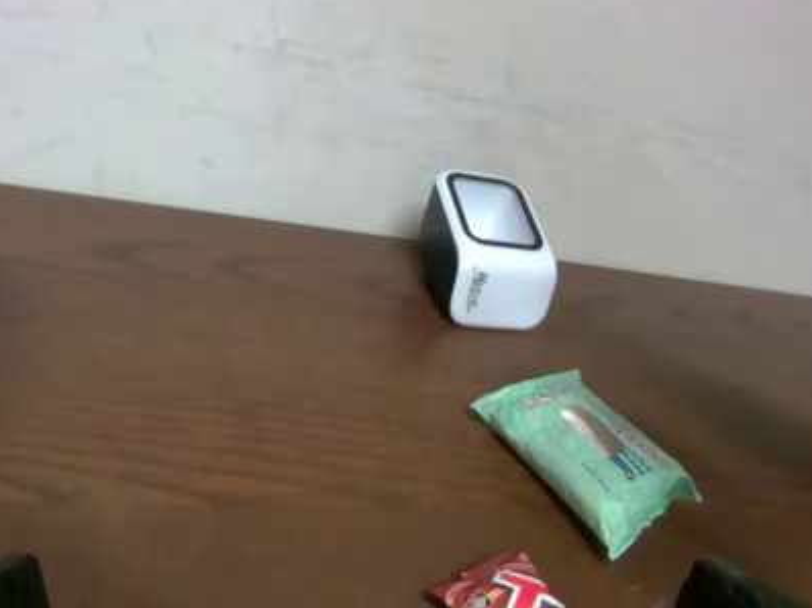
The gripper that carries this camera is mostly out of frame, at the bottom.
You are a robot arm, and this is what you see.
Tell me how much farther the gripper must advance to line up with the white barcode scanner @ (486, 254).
41.0 cm.
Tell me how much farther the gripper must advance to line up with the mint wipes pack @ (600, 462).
23.3 cm.
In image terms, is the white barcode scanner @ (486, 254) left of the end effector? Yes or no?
No.
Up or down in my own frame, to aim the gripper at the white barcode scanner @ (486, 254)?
Down.
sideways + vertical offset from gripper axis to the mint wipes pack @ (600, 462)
13.4 cm right and 14.1 cm down.
